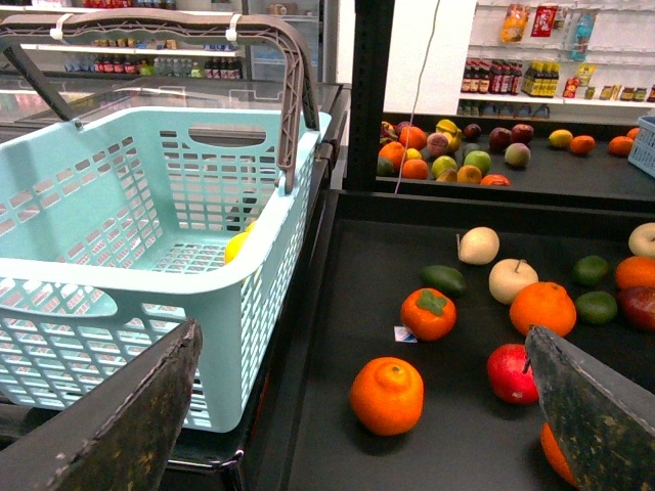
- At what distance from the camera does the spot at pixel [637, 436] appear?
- about 6.9cm
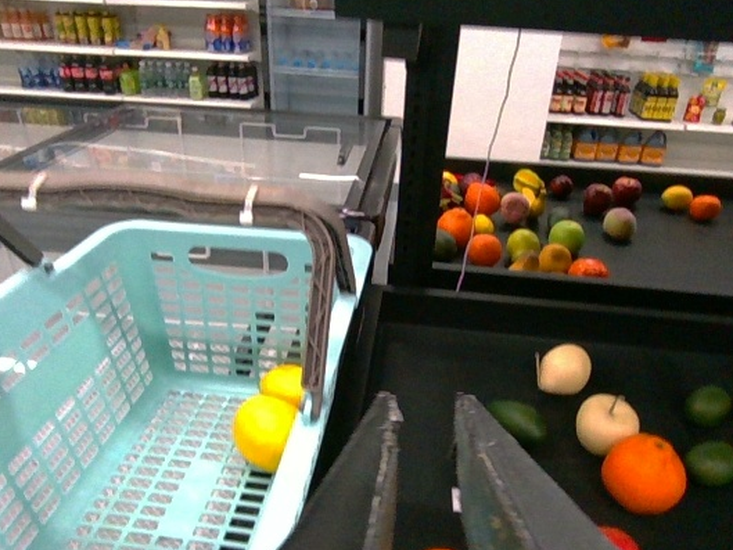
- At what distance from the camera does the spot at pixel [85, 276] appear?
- about 51.5cm
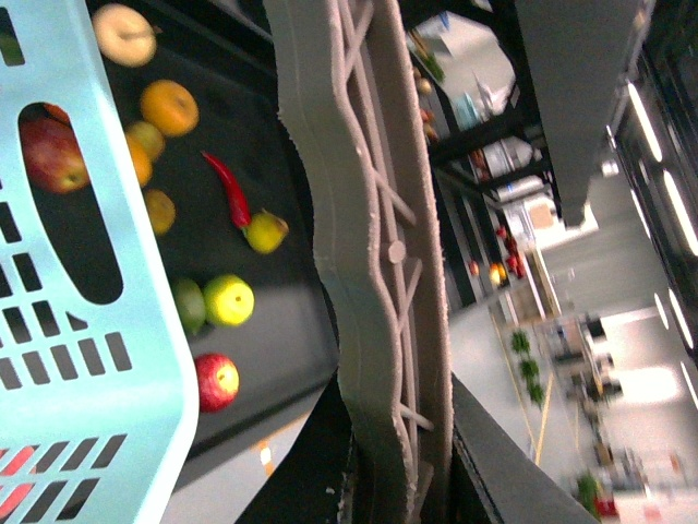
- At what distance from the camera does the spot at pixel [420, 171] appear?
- about 6.9cm
